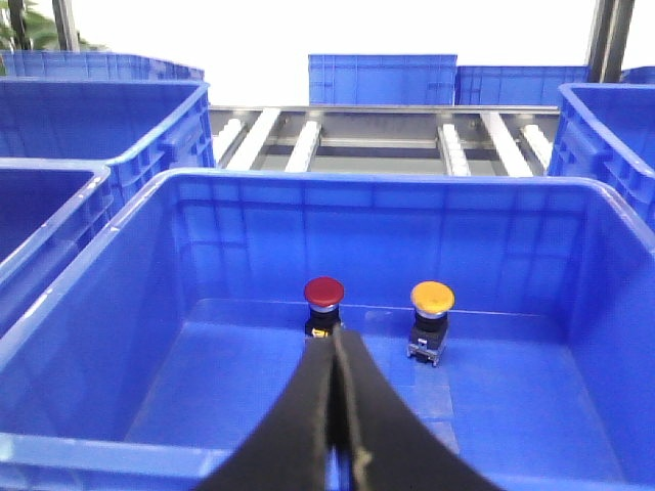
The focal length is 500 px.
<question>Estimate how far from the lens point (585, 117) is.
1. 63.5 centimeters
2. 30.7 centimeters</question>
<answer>1. 63.5 centimeters</answer>
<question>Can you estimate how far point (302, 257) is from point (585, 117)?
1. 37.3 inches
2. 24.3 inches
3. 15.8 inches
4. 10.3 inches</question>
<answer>3. 15.8 inches</answer>
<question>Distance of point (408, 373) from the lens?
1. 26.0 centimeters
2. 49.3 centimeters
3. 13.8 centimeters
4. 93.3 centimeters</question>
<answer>2. 49.3 centimeters</answer>
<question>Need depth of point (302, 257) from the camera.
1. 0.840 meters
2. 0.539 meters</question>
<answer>2. 0.539 meters</answer>
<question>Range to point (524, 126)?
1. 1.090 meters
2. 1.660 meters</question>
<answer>1. 1.090 meters</answer>
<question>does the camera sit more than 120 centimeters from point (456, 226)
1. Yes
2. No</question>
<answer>2. No</answer>
